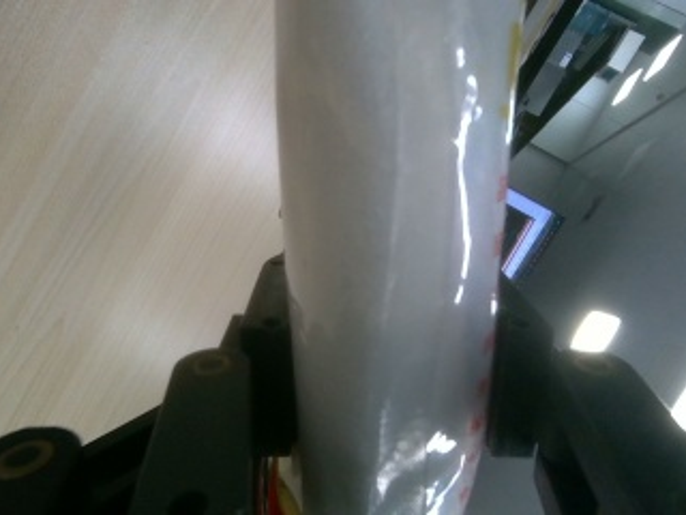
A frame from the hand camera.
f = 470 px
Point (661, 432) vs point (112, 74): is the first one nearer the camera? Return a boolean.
true

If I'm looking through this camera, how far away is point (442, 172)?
approx. 6.3 cm

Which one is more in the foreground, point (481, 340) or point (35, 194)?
point (481, 340)

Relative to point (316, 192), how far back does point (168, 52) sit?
approx. 16.1 cm

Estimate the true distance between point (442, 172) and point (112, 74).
approx. 19.3 cm

